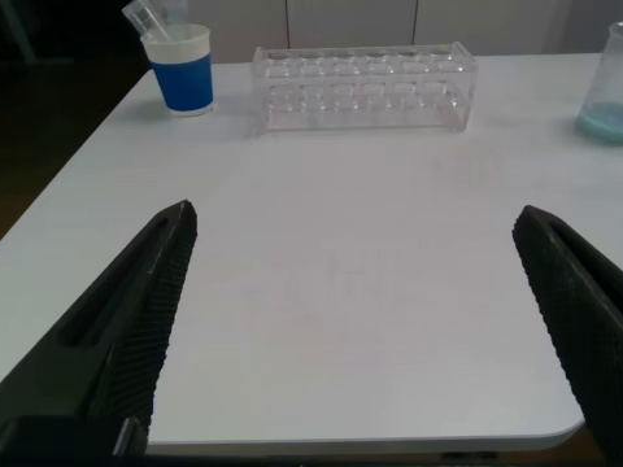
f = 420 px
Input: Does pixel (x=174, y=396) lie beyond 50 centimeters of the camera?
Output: no
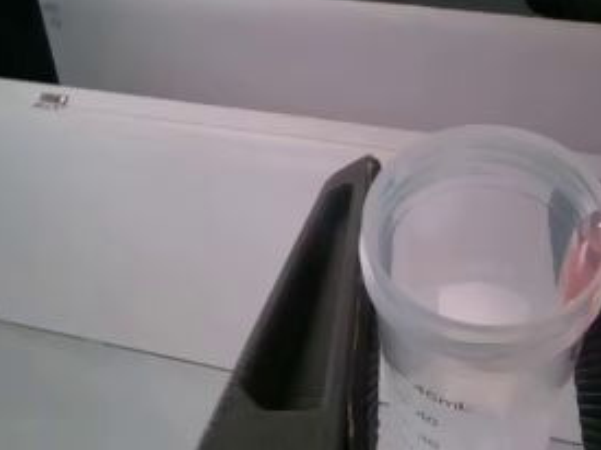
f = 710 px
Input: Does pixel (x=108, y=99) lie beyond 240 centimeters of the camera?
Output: no
